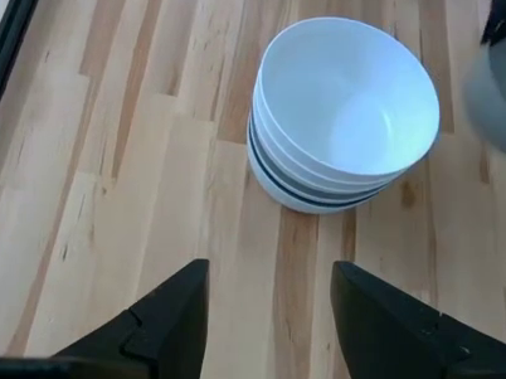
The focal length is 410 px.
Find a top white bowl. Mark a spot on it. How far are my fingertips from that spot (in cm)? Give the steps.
Where the fingertips would meet: pixel (278, 281), depth ≈ 11.0 cm
Top white bowl: pixel (348, 93), depth ≈ 38.2 cm
Ahead = object depth − fingertip depth = 38.2 − 11.0 = 27.2 cm
Right of the fingertips ≈ 9.1 cm
Down from the fingertips ≈ -12.8 cm
Straight-line distance = √(ahead² + right² + down²) = √(27.2² + 9.1² + (-12.8)²) = 31.4 cm
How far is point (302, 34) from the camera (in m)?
0.344
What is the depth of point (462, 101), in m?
0.548
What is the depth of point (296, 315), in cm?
42.0
